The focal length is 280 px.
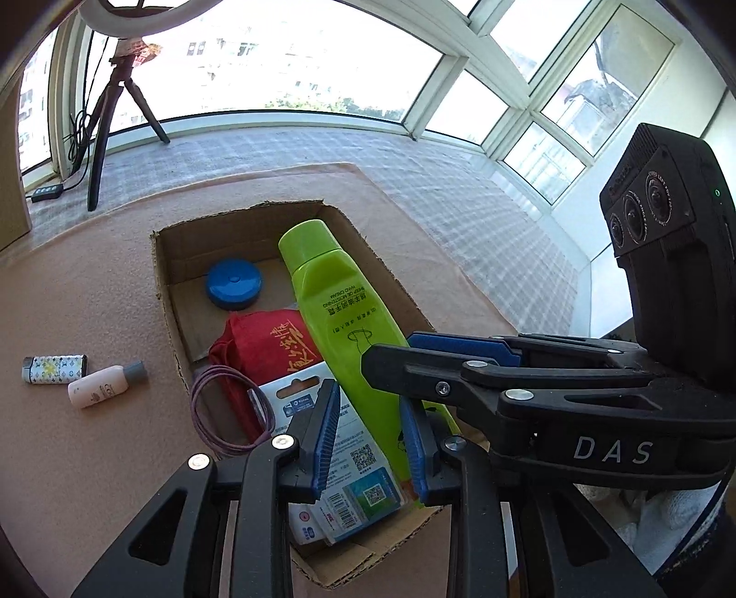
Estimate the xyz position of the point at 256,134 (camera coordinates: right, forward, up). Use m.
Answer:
(-0.214, 0.427, 0.340)

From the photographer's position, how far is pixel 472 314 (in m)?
0.364

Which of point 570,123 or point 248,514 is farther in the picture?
point 570,123

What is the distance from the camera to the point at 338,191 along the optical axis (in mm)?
397

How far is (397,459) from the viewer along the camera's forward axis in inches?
4.66

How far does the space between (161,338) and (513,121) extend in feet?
5.200

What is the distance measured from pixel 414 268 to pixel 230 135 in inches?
16.10

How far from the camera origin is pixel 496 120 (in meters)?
1.066

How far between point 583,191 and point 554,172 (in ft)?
0.610

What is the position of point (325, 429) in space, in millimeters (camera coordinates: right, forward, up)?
(-15, 88, -38)

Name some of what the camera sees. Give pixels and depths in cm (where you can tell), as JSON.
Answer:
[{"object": "small pink bottle", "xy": [104, 385]}, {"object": "white carded pack", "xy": [359, 456], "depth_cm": 15.7}, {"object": "green tube", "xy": [331, 295], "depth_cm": 12.7}, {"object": "tripod", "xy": [106, 129]}, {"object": "open cardboard box", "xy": [159, 276], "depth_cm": 15.2}, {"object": "red pouch", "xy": [272, 345], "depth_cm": 17.5}]

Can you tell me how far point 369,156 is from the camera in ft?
1.770

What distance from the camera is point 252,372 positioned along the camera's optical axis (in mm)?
165

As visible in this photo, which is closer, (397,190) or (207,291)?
(207,291)

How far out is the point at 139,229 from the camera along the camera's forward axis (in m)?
0.222

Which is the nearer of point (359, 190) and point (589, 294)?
point (359, 190)

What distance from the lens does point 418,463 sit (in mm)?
71

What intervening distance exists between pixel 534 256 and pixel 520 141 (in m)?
0.987
